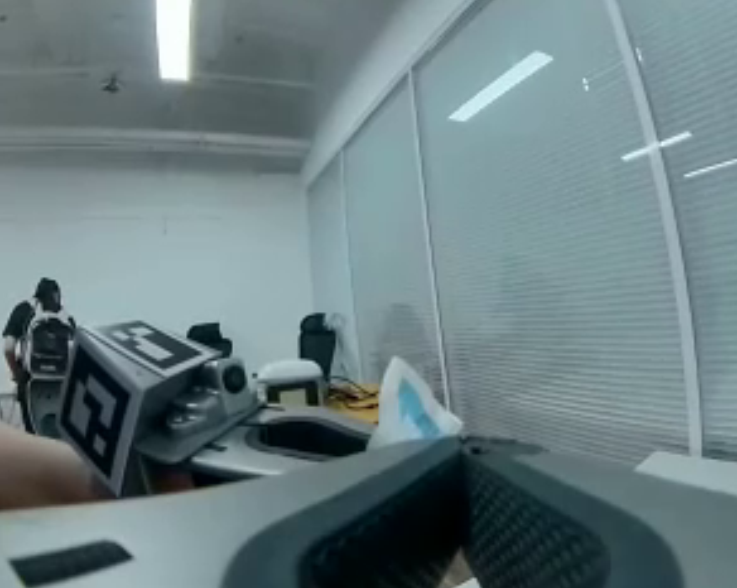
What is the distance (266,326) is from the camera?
3.642 meters

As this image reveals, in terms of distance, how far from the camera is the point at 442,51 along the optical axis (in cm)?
148.2

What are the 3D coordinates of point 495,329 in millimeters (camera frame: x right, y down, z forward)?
(461, 137, 1344)

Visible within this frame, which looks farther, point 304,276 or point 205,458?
point 304,276

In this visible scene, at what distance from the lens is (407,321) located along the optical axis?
1.980 m

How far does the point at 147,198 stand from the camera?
340.8cm

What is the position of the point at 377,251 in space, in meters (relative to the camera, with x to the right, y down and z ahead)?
(0.048, -0.252, 2.259)

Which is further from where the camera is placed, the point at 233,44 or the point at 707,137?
the point at 233,44

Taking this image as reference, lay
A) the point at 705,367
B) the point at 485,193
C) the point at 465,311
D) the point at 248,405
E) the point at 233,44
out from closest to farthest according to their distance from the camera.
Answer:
1. the point at 248,405
2. the point at 705,367
3. the point at 485,193
4. the point at 465,311
5. the point at 233,44

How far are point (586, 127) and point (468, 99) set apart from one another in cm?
61.5

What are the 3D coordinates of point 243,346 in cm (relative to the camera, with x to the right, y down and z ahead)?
(-115.5, 49.4, 358.5)

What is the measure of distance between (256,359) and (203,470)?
11.785 feet

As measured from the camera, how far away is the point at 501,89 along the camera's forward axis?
3.854ft

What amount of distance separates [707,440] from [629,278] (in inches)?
17.59

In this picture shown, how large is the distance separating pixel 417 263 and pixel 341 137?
1.378 metres

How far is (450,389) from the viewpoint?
1.666 metres

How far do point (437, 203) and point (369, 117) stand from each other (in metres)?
0.970

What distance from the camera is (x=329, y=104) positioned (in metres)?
2.905

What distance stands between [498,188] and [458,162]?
0.915 feet

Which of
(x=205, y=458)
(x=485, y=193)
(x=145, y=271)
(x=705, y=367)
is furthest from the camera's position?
(x=145, y=271)

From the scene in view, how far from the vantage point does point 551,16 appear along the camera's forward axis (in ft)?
2.995

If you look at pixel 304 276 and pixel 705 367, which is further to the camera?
pixel 304 276

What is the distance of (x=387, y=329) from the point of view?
7.282 feet
